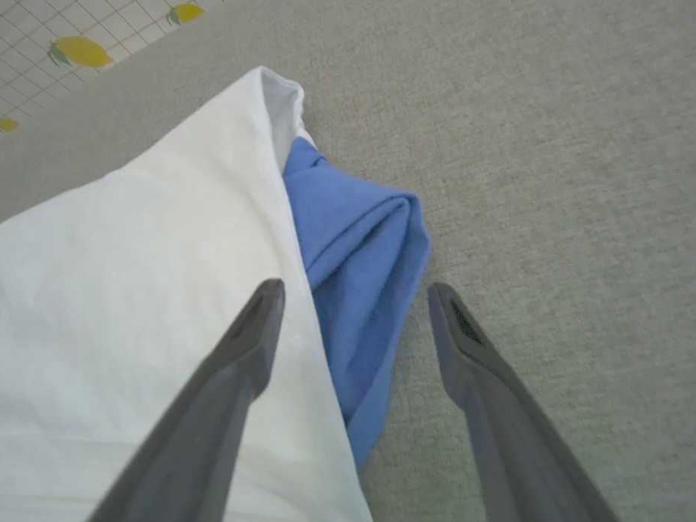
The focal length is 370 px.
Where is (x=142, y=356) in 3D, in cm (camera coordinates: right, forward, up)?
(-8.4, 15.0, -3.9)

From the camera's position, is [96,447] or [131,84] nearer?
[96,447]

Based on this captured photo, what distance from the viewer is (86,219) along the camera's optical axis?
0.186m

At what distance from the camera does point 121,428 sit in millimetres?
145

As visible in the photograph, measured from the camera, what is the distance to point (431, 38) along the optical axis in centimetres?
17.0

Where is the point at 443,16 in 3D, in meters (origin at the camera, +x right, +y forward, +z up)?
(0.045, 0.174, 0.116)

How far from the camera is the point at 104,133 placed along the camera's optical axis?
256 millimetres

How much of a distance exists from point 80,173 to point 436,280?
9.85 inches

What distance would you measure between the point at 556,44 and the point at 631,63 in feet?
0.091

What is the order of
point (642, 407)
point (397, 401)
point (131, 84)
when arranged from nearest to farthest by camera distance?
point (642, 407) < point (397, 401) < point (131, 84)

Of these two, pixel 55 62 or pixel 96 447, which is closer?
pixel 96 447

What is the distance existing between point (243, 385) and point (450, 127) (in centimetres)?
12.3

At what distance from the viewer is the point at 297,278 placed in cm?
12.0

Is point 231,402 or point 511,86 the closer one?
point 231,402

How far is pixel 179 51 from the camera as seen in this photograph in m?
0.266

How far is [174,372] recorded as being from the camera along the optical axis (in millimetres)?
142

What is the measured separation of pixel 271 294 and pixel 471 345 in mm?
49

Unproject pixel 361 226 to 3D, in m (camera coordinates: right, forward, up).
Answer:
(0.004, 0.119, 0.011)

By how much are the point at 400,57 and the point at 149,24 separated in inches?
32.52

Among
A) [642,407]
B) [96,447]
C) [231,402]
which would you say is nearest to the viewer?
[231,402]

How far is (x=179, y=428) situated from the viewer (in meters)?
0.060

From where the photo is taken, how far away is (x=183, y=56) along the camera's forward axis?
0.847 ft

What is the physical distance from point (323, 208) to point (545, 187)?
74 mm
